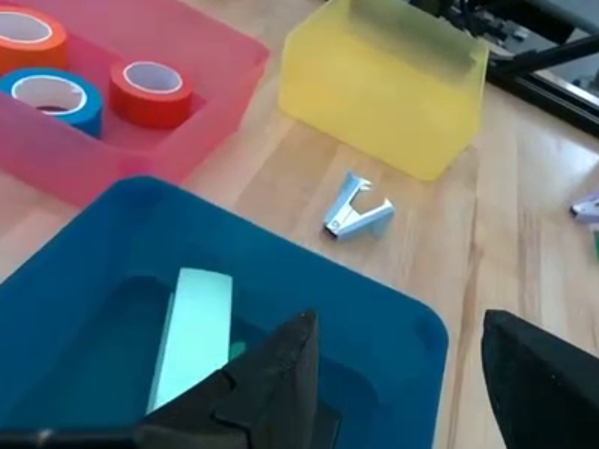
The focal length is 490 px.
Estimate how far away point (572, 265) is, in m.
0.47
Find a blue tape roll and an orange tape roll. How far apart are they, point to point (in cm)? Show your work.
Blue tape roll: at (53, 90), depth: about 33.6 cm
Orange tape roll: at (20, 38), depth: about 36.9 cm
Difference in the image plane: about 6.9 cm
Depth difference = 36.9 - 33.6 = 3.3 cm
Straight-line distance = sqrt(difference in the image plane^2 + depth difference^2) = sqrt(6.9^2 + 3.3^2) = 7.6 cm
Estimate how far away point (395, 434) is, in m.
0.25
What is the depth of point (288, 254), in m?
0.26
